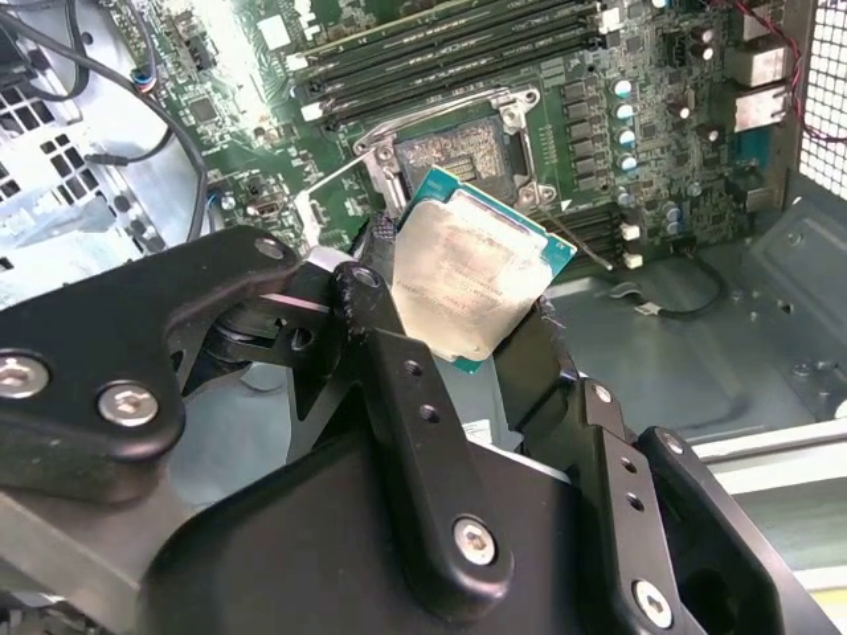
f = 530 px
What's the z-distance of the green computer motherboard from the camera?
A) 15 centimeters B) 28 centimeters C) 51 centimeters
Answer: B)
